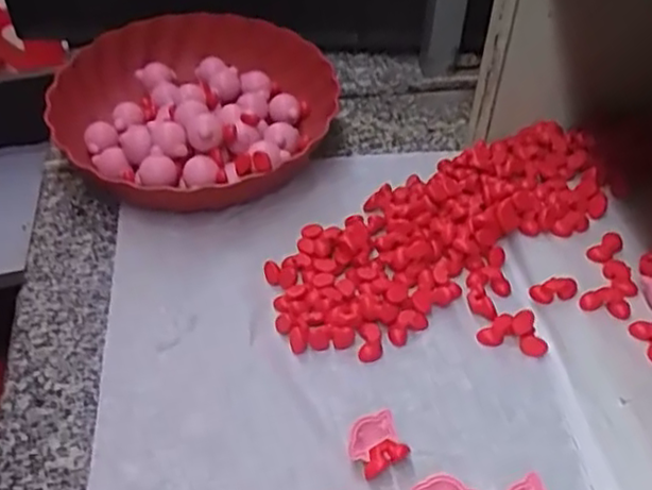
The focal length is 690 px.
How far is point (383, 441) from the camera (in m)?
0.410
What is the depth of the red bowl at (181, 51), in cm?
61.1
